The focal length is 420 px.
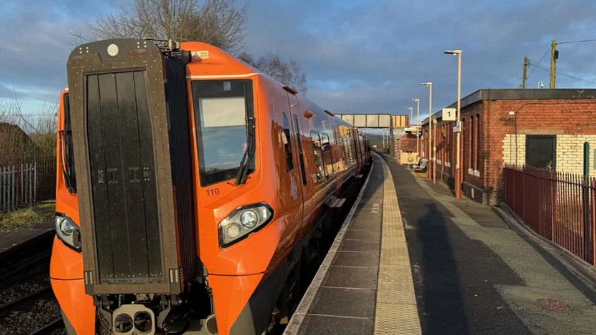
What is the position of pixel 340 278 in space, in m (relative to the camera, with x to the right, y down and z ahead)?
(0.54, 1.38, 5.19)

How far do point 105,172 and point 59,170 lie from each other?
2.97 feet

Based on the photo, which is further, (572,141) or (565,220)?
(572,141)

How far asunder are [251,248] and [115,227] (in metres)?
1.03

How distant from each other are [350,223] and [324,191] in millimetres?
2678

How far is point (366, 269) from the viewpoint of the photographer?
18.3ft

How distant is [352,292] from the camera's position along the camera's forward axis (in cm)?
468

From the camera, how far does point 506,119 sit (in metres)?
13.9

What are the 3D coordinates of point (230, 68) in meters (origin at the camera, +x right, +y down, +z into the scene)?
(-0.58, -0.85, 3.58)

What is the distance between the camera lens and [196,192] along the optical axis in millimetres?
3424

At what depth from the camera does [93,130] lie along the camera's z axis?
303 cm

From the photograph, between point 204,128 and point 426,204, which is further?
point 426,204

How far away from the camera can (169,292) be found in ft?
10.0

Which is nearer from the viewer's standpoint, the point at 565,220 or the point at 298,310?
the point at 298,310

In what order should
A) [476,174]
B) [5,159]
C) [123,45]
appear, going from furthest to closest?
1. [476,174]
2. [5,159]
3. [123,45]

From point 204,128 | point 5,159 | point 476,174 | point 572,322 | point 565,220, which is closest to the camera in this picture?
point 204,128

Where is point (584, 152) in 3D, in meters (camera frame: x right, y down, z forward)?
(9.32, -0.50, 13.55)

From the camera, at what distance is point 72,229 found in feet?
11.1

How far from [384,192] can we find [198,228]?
524 inches

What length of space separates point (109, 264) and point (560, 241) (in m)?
8.22

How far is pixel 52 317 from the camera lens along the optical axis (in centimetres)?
591

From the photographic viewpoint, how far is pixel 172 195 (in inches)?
119

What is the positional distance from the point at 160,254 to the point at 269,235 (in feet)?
2.76
